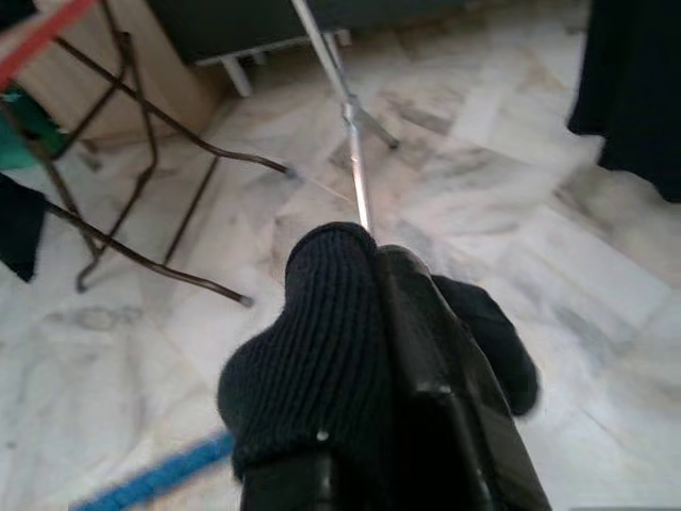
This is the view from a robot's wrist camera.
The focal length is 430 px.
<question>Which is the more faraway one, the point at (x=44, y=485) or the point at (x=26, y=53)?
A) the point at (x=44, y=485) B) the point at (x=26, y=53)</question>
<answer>A)</answer>
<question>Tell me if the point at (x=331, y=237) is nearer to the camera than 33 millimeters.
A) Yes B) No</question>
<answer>B)</answer>
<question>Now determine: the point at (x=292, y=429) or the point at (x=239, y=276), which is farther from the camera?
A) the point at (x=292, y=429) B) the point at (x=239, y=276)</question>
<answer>B)</answer>
